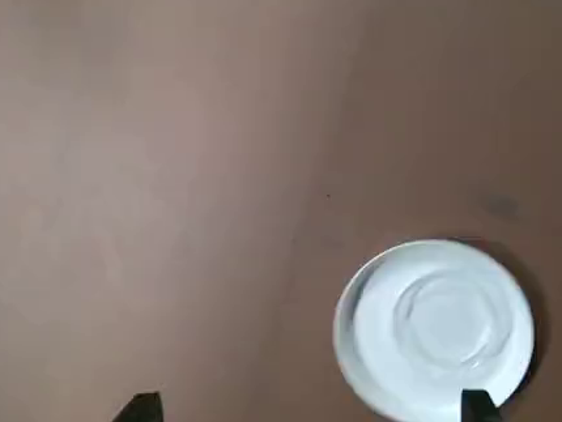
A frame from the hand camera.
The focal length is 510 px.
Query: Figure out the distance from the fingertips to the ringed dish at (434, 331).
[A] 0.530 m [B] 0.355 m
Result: B
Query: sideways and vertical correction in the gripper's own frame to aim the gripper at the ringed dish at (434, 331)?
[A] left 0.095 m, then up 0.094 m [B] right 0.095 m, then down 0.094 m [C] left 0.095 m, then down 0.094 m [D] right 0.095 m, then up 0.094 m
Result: B
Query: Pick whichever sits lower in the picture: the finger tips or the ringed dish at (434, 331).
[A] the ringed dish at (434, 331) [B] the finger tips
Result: B
